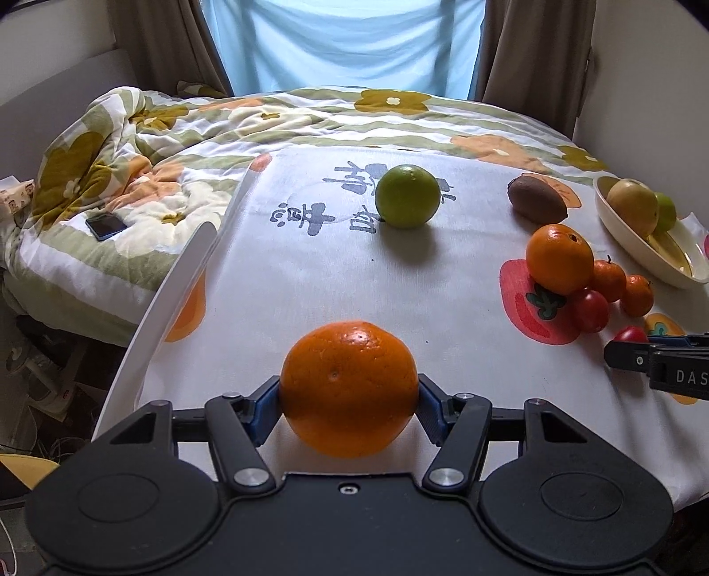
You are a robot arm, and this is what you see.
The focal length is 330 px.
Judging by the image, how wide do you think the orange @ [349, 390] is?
0.054 meters.
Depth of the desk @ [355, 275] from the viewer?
0.229 meters.
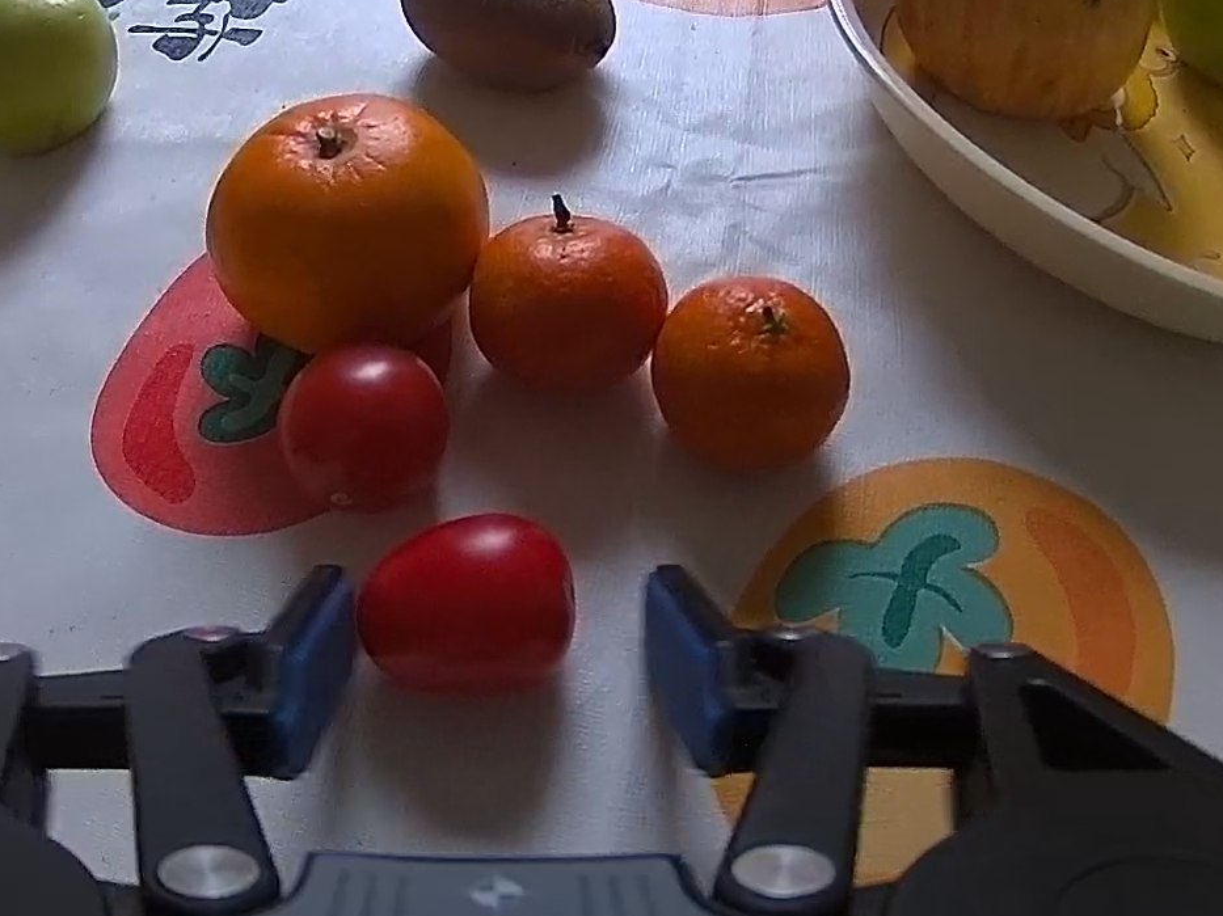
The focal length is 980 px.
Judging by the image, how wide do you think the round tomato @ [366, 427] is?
0.031 meters.
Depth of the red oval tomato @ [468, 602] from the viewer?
0.129 meters.
